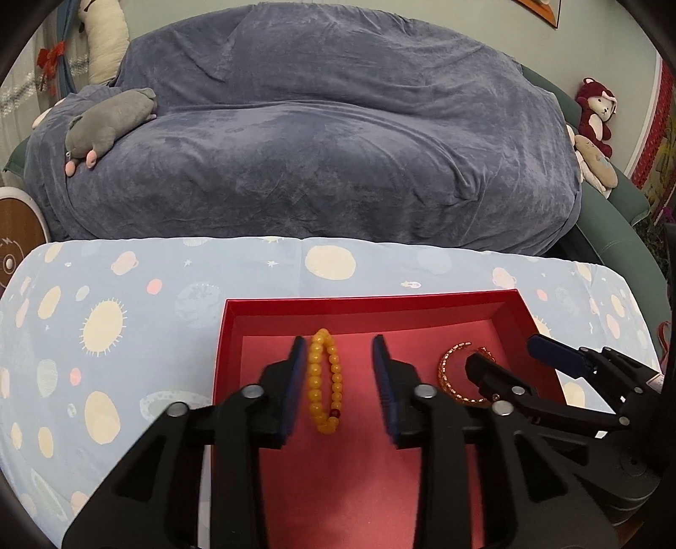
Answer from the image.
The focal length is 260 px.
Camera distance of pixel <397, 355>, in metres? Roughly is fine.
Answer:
I'd estimate 0.20 m.
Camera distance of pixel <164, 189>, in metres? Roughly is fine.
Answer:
I'd estimate 0.56 m.
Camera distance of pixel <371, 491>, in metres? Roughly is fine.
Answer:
I'd estimate 0.13 m.
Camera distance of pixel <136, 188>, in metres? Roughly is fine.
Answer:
I'd estimate 0.54 m.
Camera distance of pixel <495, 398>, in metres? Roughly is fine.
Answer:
I'd estimate 0.10 m.
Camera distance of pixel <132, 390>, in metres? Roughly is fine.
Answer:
I'd estimate 0.15 m.
